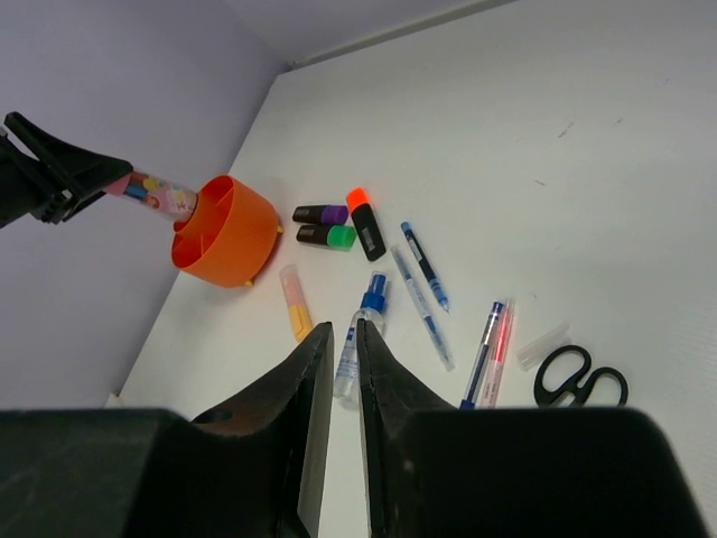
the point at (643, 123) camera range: 34.8 centimeters
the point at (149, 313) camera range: 82.4 centimeters
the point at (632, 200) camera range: 32.9 centimeters
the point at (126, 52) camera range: 72.8 centimeters
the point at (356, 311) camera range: 44.4 centimeters
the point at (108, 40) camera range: 70.9 centimeters
